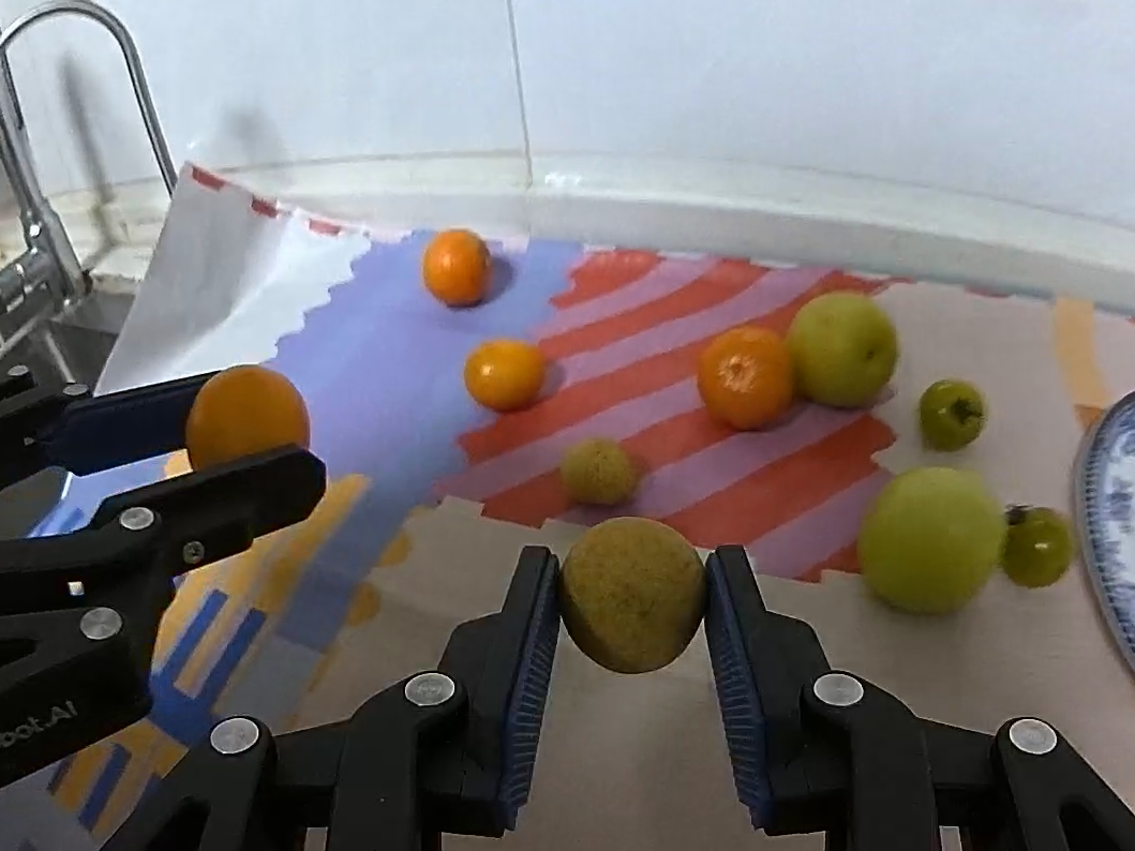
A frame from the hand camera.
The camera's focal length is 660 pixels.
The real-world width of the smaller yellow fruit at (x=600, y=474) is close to 0.03 m.
